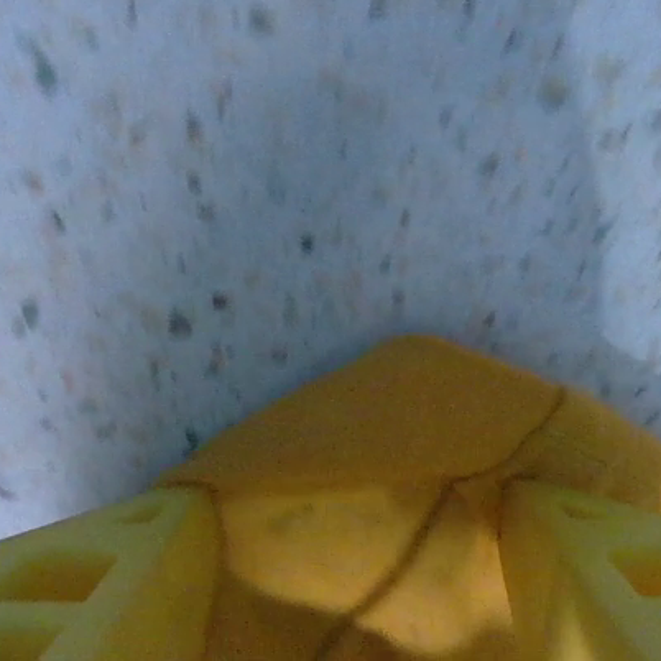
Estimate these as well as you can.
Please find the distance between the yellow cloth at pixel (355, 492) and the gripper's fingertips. 0.6 centimetres.
